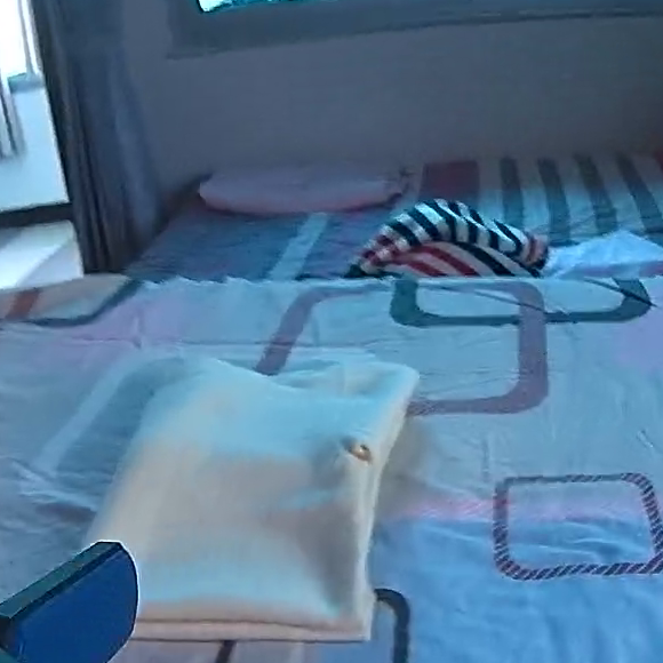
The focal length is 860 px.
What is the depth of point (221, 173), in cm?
224.5
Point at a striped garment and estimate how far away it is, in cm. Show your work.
Location: (434, 239)
Endpoints: (373, 238), (546, 240)
Size in pixels = √((546 − 373)² + (240 − 238)²) = 173 px
Real size ≈ 28.8 cm
Depth = focal length × real size ÷ size in pixels = 860 × 28.8 ÷ 173 = 143.2 cm
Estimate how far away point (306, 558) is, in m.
0.485
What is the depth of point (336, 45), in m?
2.241
